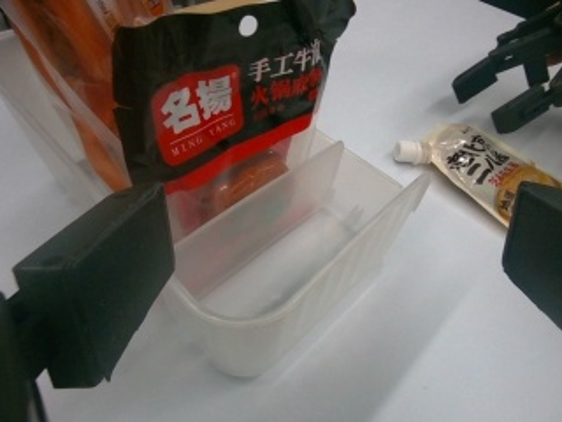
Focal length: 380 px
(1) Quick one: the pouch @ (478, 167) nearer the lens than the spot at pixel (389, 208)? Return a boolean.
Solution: False
